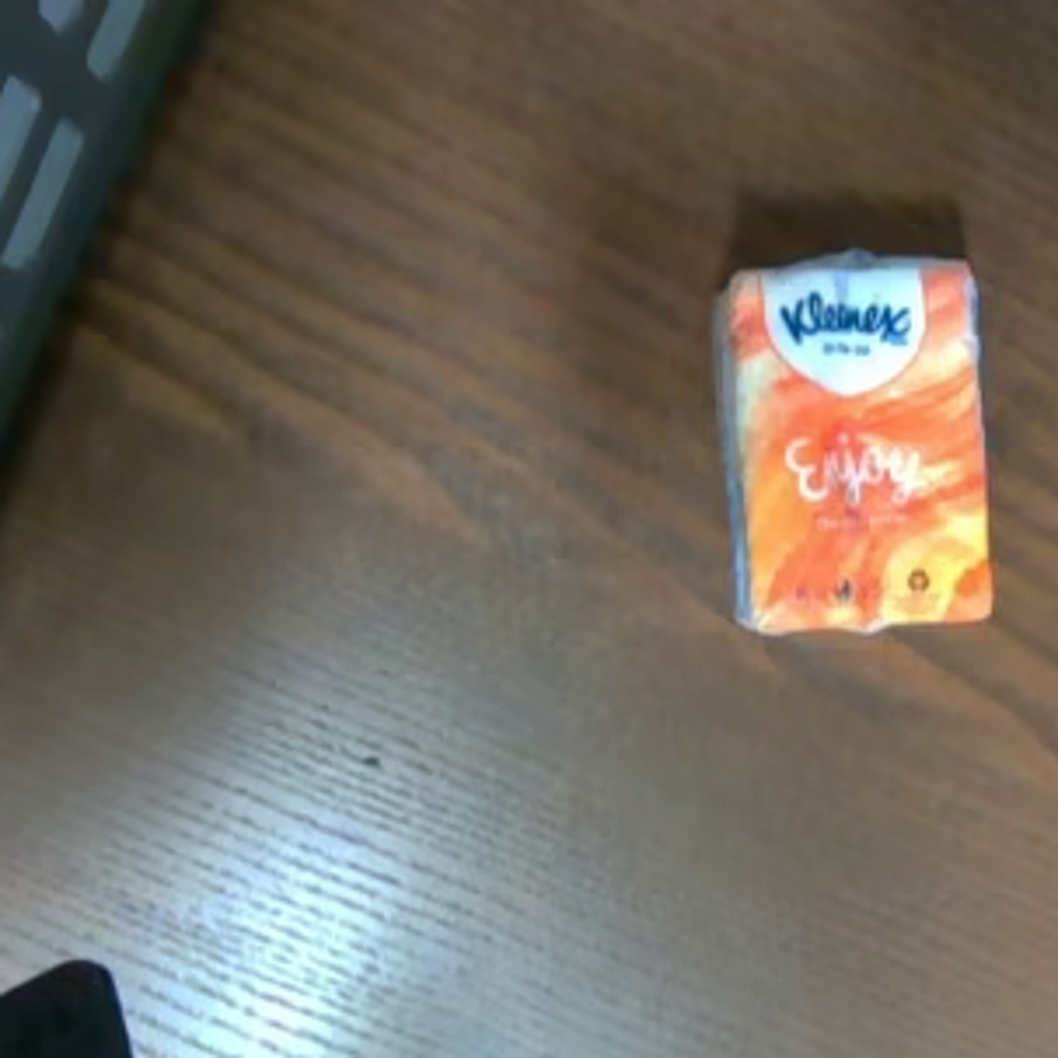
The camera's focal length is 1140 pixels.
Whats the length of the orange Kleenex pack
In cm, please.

7.6cm

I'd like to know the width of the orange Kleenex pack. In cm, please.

5.3cm

